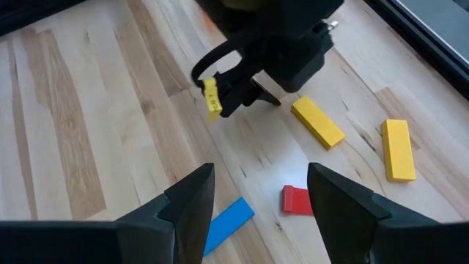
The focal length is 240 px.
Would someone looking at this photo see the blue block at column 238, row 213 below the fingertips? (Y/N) Y.
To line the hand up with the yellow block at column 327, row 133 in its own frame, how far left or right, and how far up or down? Move 0.105m right and 0.051m down.
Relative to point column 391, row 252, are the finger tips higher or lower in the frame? In the frame, the finger tips appear higher than point column 391, row 252.
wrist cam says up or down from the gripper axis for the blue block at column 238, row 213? Direction: down.
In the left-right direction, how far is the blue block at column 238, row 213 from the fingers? Around 0.010m left.
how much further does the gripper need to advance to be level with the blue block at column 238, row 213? About 0.131m, forward only.
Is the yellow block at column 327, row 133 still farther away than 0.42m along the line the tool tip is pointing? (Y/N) N
